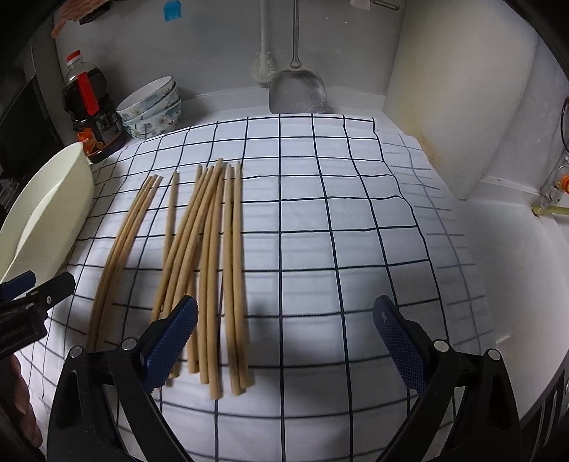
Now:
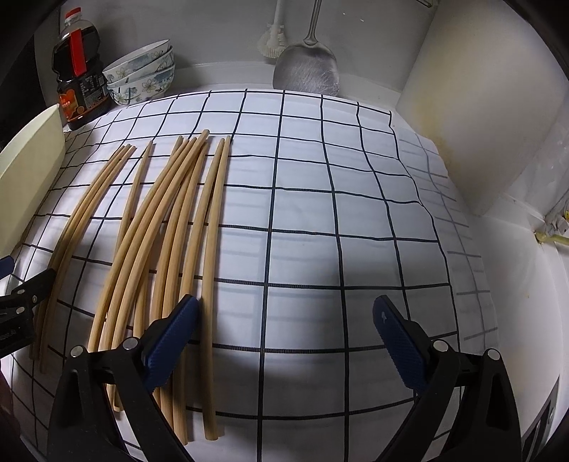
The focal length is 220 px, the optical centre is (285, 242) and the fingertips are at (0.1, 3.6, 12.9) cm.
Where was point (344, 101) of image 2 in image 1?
[331, 117]
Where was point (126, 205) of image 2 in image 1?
[167, 224]
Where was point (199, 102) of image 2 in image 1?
[209, 133]
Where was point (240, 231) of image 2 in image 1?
[257, 235]
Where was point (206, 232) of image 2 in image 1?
[233, 238]
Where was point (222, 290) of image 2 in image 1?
[249, 278]
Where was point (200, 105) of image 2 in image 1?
[211, 136]
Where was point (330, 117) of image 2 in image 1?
[321, 132]
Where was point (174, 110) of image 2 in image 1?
[189, 142]
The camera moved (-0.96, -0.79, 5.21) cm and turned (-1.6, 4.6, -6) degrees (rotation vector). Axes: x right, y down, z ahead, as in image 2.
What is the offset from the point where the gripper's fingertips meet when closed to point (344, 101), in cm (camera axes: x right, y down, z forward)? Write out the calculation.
In image 1: (331, 117)
Lens distortion: too large to triangulate
Estimated depth ≈ 22.8 cm
Right of the camera ≈ 7.4 cm
Down from the camera ≈ -17.8 cm
Offset = (right, down, depth) - fingertips = (7.4, -17.8, 22.8) - (0.1, 3.6, 12.9) = (7.3, -21.4, 9.9) cm
Is that point where the fingertips would close? no
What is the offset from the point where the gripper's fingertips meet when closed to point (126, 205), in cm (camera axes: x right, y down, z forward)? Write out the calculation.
In image 1: (167, 224)
Lens distortion: too large to triangulate
Estimated depth ≈ 13.9 cm
Right of the camera ≈ -12.6 cm
Down from the camera ≈ -3.0 cm
Offset = (right, down, depth) - fingertips = (-12.6, -3.0, 13.9) - (0.1, 3.6, 12.9) = (-12.7, -6.6, 1.0) cm
Is that point where the fingertips would close? no
